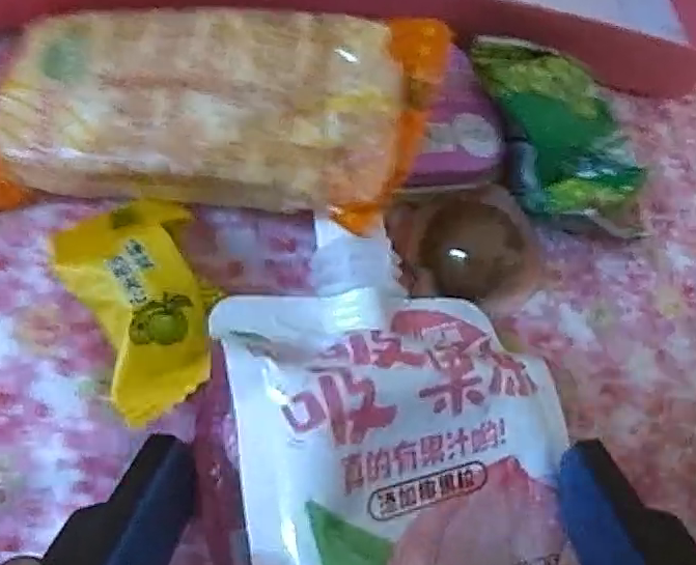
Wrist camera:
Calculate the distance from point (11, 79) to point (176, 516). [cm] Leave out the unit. 9.7
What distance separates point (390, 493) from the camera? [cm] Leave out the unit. 9.9
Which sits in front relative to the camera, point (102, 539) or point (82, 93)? point (102, 539)
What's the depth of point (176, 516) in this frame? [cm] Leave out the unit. 10.3
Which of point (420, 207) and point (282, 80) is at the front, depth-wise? point (282, 80)
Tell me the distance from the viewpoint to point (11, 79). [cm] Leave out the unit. 12.0
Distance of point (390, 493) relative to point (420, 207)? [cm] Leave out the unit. 7.7
